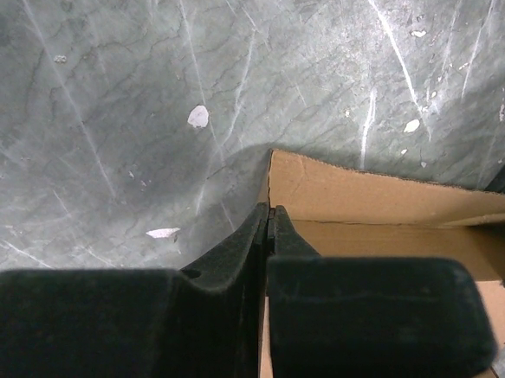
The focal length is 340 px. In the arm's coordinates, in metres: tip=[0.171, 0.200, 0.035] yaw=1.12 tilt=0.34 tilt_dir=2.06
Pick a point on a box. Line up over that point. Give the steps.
Box: pixel (349, 213)
Spot straight below the gripper: (268, 175)
Error right in the image ≈ 0.044 m
Error up in the image ≈ -0.029 m
Image right, in the arm's axes = (cos(yaw), sin(yaw)) = (cos(1.12), sin(1.12)) = (0.436, 0.900)
Image up, in the arm's axes = (-sin(yaw), cos(yaw)) = (-0.900, 0.436)
Move = error right * image right + error up * image up = 0.044 * (0.436, 0.900) + (-0.029) * (-0.900, 0.436) = (0.045, 0.027) m
Goal = tip + move = (0.171, 0.200) + (0.045, 0.027) = (0.216, 0.227) m
Length of the move = sqrt(0.045^2 + 0.027^2) = 0.052 m
Lined up already (within 0.02 m)? 0.052 >= 0.02, so no
